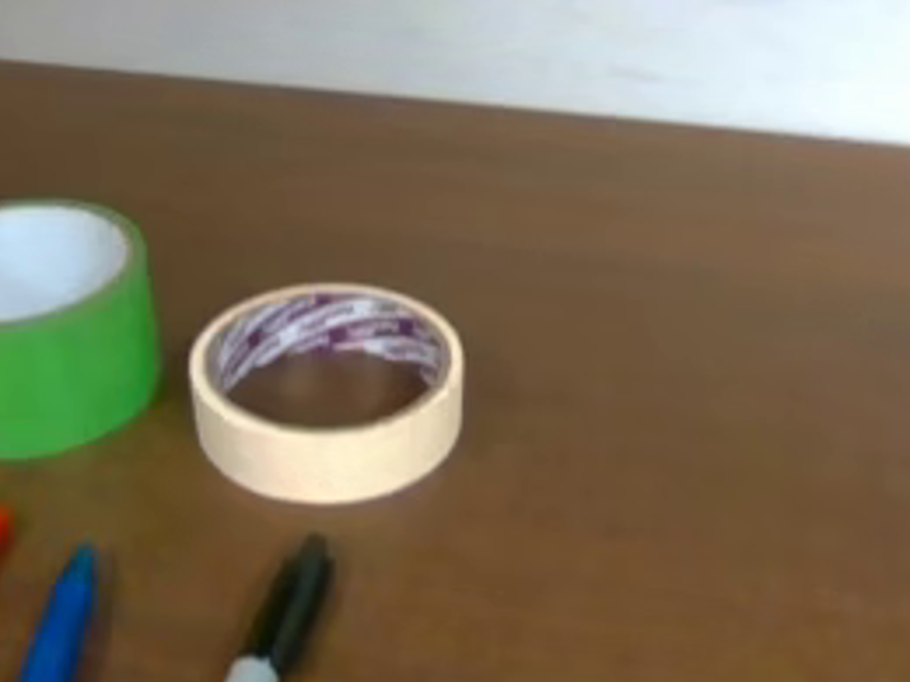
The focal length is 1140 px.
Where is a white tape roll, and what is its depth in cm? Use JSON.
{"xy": [302, 463], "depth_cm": 34.2}
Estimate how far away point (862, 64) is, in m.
0.563
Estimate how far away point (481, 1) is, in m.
0.595
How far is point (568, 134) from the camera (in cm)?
58.8
